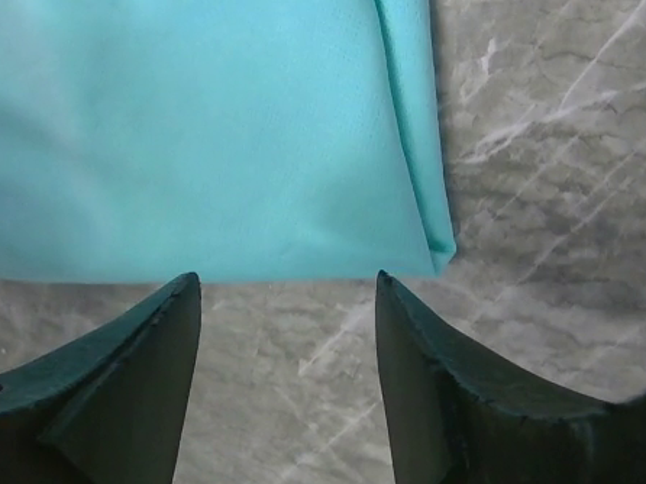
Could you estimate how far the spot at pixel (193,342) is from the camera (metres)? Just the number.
0.138
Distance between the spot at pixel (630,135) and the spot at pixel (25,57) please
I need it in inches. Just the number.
8.4
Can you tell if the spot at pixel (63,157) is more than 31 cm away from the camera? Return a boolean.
false
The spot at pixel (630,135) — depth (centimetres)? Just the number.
15.9
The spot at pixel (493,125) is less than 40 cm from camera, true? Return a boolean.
true
